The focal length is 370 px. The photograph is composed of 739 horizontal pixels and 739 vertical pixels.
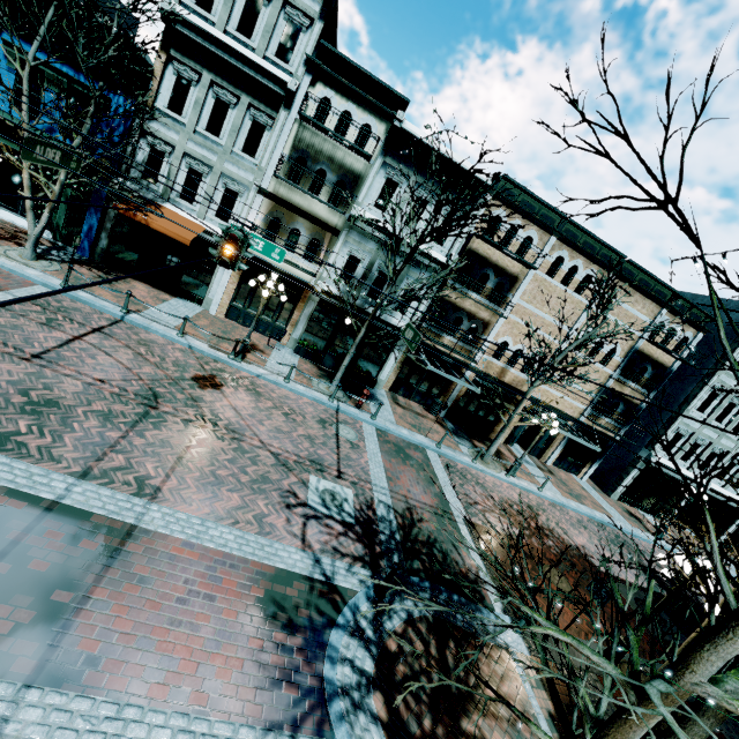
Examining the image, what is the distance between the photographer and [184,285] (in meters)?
17.5

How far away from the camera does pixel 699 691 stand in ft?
8.74

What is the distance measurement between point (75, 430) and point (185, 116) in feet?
46.8

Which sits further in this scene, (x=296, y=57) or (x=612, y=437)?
(x=612, y=437)

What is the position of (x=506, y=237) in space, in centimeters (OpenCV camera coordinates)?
(623, -602, 1683)

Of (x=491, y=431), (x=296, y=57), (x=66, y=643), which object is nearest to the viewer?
(x=66, y=643)

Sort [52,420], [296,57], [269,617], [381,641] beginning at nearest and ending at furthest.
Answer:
[269,617], [381,641], [52,420], [296,57]

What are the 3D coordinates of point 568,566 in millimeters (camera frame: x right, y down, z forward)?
(7092, 7010, 13156)

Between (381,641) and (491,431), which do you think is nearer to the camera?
(381,641)

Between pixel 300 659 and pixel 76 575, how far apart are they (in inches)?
145

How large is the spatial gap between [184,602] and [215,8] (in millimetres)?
19663

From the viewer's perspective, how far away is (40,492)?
6355mm

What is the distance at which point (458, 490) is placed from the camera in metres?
14.3

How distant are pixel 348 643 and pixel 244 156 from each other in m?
17.9

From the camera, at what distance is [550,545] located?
13883mm

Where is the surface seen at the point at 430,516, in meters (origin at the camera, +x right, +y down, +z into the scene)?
(1.90, 4.63, 11.61)

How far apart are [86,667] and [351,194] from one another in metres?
17.2

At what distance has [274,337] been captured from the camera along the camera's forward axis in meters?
17.5

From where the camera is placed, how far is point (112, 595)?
552 cm

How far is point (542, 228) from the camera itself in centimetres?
1814

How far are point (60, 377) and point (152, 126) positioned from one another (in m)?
12.0

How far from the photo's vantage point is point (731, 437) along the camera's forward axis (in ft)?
74.7

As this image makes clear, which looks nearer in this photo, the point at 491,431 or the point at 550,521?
the point at 550,521
